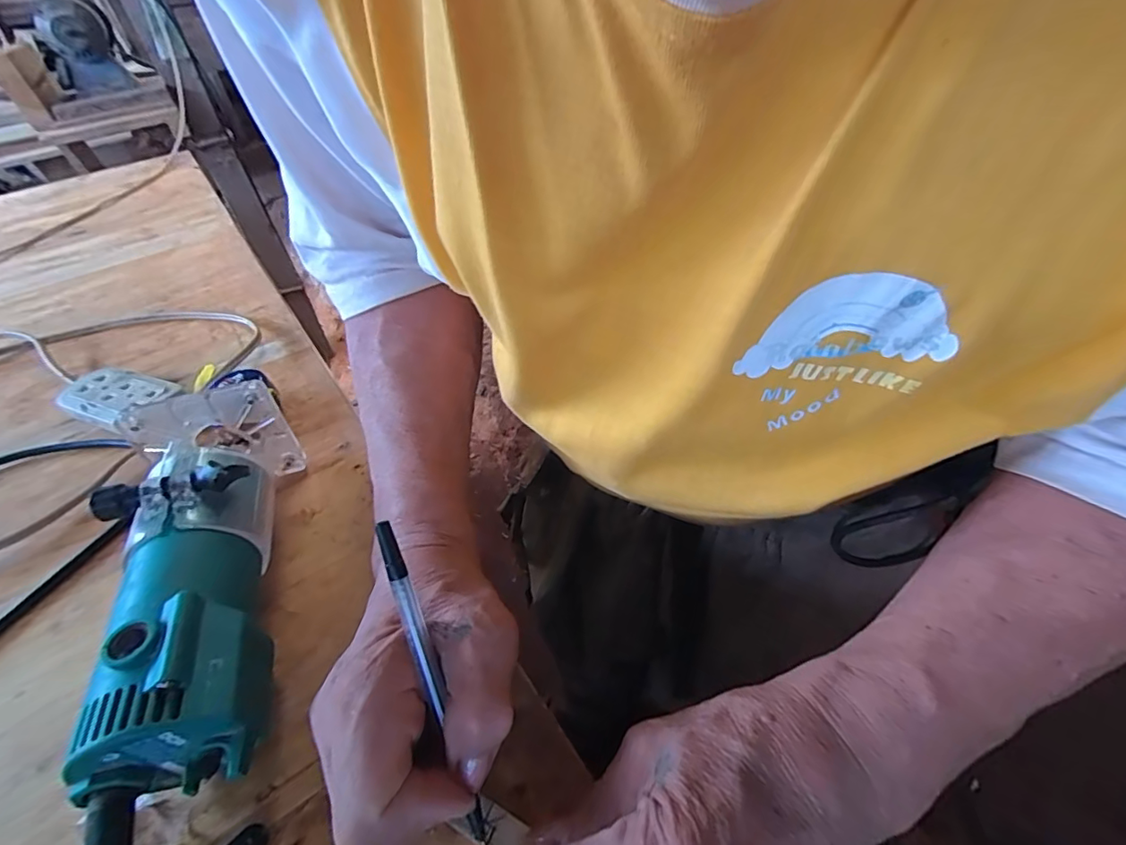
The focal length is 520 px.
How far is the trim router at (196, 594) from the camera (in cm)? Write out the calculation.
Edge pixels: (209, 388), (168, 789)
Actual size: about 23.1 cm
Size in pixels = sqrt((209 - 168)^2 + (789 - 388)^2) = 403 px
Distance from the camera = focal length * actual size / size in pixels = 520 * 23.1 / 403 = 29.8 cm
